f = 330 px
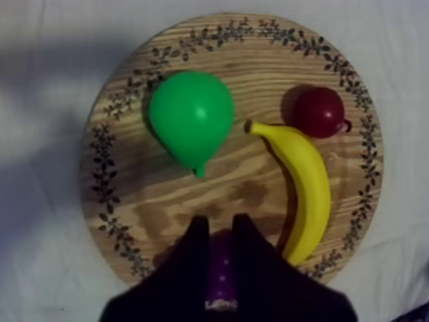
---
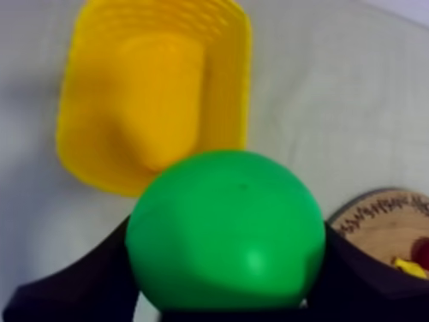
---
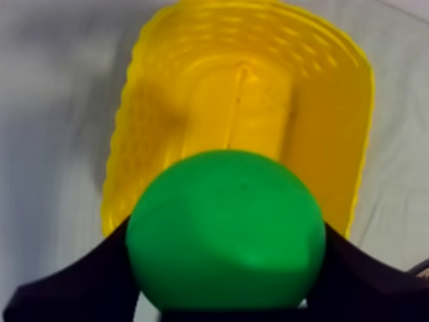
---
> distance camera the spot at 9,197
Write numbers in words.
thirty-four centimetres
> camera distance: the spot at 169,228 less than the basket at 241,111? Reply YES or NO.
YES
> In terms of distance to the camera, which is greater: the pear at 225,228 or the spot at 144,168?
the spot at 144,168
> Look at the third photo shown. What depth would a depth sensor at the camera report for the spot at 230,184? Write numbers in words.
ten centimetres
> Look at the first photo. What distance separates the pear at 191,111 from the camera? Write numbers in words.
twenty-six centimetres
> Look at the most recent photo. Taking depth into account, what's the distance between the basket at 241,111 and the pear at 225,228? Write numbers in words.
twenty-five centimetres
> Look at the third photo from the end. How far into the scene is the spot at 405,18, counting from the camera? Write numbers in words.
thirty-five centimetres
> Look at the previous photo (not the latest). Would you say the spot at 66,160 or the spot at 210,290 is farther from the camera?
the spot at 66,160
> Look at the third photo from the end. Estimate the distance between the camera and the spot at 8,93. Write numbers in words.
twenty-seven centimetres
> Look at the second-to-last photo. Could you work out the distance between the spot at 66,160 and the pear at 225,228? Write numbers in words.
twenty-five centimetres
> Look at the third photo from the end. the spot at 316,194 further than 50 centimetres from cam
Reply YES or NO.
NO
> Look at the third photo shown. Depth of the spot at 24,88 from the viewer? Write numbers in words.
thirty-four centimetres
